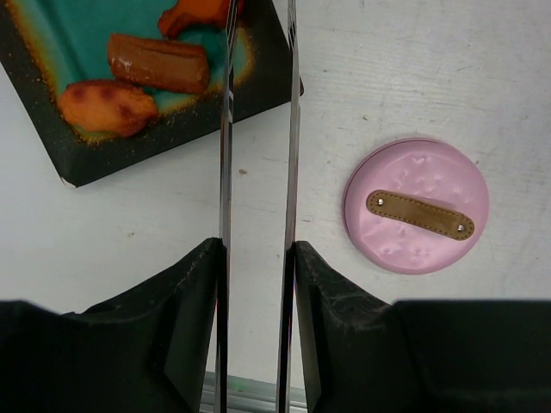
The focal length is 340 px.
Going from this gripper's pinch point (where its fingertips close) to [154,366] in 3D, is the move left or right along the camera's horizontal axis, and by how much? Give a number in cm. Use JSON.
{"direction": "left", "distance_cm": 1.7}

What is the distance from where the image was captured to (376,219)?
0.848 feet

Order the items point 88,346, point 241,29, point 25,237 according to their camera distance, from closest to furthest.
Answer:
point 88,346
point 241,29
point 25,237

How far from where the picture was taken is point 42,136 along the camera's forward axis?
0.875 ft

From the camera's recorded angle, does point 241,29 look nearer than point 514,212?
Yes

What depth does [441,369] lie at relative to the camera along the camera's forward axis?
0.03 m

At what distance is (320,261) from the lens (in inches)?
4.57

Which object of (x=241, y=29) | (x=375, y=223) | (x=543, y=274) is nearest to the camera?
(x=241, y=29)

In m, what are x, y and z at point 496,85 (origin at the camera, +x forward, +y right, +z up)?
(0.248, 0.169, 0.092)

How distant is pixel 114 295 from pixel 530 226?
0.38 m

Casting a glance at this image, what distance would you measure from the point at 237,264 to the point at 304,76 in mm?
169

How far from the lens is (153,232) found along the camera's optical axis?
307mm

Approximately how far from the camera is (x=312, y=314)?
7.8 cm

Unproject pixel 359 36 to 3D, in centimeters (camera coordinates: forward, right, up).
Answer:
(24.8, 6.7, 12.8)

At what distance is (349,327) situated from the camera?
0.146ft

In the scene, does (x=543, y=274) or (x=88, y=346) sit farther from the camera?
(x=543, y=274)

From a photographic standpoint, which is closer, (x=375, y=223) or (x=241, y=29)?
(x=241, y=29)

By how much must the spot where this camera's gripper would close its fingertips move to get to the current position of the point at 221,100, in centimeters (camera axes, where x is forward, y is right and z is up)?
(10.1, -3.0, 9.8)

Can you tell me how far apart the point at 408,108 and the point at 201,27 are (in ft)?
0.55

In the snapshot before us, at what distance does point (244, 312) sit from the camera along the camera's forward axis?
32.0 cm

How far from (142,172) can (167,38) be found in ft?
0.36

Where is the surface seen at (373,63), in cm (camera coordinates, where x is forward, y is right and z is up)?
(25.2, 7.8, 11.0)

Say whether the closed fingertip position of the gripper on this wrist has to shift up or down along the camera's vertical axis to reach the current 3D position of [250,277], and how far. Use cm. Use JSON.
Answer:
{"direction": "down", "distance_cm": 4.5}

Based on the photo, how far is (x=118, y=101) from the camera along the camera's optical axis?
0.814 feet

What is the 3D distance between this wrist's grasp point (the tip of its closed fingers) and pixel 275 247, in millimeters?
151

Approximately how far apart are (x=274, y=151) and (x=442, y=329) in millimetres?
252

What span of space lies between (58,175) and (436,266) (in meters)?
0.33
